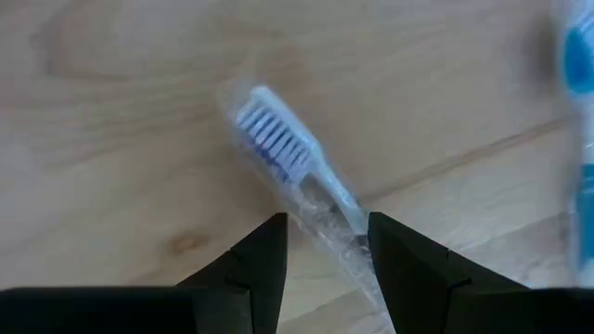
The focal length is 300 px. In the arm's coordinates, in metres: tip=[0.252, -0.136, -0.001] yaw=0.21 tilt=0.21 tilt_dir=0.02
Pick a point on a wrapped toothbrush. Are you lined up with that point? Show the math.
Wrapped toothbrush: pixel (296, 186)
Where the gripper would land: (322, 213)
Offset right in the picture ≈ -0.009 m
Offset up in the picture ≈ 0.013 m
Picture right, in the arm's axes = (cos(yaw), sin(yaw)) = (cos(0.21), sin(0.21)) = (0.978, 0.208)
Picture up, in the arm's axes = (-sin(yaw), cos(yaw)) = (-0.208, 0.978)
Move = offset right × picture right + offset up × picture up = -0.009 × (0.978, 0.208) + 0.013 × (-0.208, 0.978) = (-0.012, 0.011) m
Target = tip + move = (0.252, -0.136) + (-0.012, 0.011) = (0.240, -0.125) m
Length of the move = √((-0.012)² + 0.011²) = 0.016 m
Lined up (within 0.02 m)? 0.016 < 0.02, so yes
